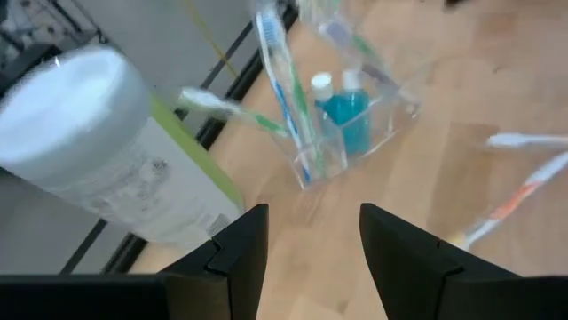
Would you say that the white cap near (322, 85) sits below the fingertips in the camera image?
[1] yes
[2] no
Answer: 2
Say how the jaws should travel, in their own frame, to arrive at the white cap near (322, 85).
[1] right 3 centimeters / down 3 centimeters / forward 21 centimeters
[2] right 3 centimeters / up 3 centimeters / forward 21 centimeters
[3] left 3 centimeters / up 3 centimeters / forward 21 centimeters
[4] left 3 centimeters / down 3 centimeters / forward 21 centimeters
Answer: 2
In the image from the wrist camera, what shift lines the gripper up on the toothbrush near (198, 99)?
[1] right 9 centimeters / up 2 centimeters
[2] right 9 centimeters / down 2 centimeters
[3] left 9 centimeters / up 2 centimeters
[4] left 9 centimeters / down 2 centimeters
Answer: 3
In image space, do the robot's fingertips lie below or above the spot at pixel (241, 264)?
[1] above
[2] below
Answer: 1
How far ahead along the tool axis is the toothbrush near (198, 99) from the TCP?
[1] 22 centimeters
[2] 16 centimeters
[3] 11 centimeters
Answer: 2
